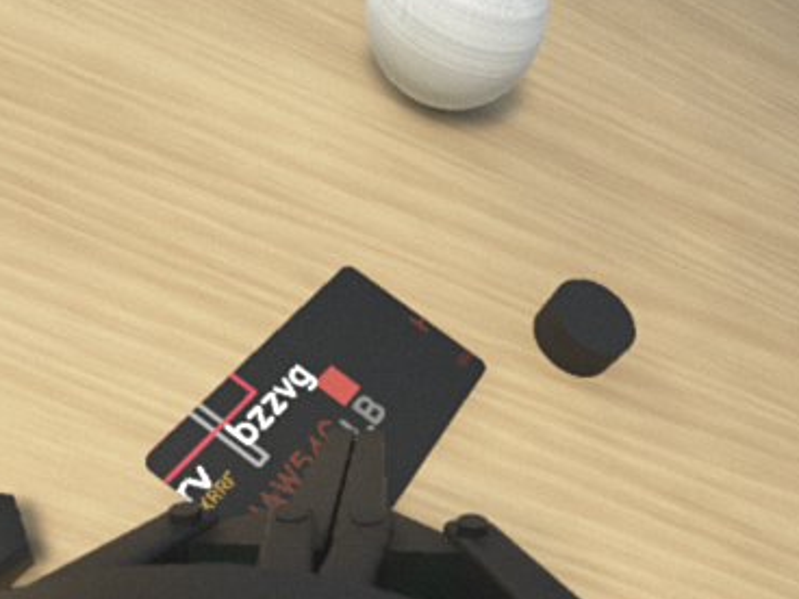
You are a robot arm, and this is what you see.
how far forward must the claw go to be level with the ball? Around 9.9 centimeters.
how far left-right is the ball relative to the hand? Right 2.7 centimeters.
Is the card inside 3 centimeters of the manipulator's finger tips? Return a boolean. False
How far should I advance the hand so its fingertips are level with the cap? Around 6.8 centimeters.
